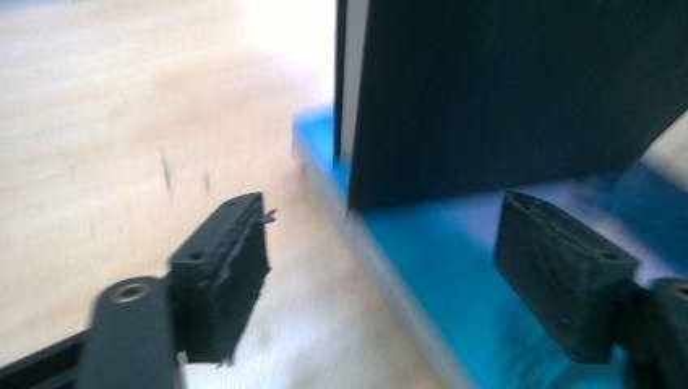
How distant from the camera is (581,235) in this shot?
74 millimetres

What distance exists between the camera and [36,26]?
316 millimetres

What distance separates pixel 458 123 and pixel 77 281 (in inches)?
7.61

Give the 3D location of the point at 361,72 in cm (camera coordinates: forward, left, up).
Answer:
(11.3, -0.5, 4.0)

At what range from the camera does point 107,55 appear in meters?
0.292

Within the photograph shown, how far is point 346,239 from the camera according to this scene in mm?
184

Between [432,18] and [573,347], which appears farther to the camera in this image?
[432,18]

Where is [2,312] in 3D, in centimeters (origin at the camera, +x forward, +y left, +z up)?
(16.3, 15.9, -5.4)

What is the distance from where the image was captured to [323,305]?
0.170 m

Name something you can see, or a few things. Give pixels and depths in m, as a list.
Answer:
- black hardcover book (502, 98): 0.134 m

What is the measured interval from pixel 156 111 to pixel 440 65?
8.48 inches

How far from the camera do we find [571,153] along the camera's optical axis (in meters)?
0.171

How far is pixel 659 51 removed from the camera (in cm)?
13.8

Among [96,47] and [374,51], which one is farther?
[96,47]

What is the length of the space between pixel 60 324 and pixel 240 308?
0.452 ft

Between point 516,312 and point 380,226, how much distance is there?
0.063m

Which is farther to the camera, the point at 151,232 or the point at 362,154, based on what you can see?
the point at 151,232

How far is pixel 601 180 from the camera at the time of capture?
0.634 ft
